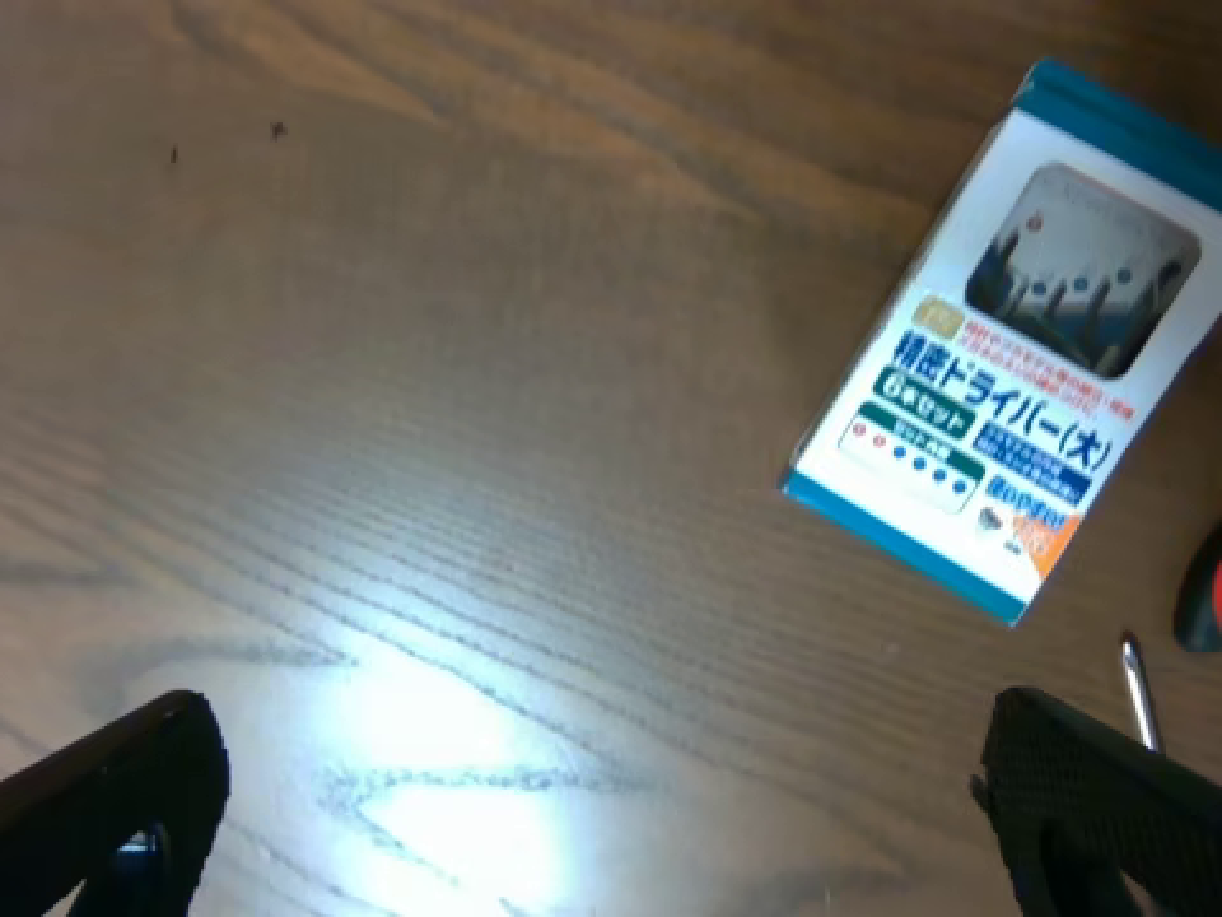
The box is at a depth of 225 mm.
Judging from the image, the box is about 144 mm long.
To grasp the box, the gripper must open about 74 mm.
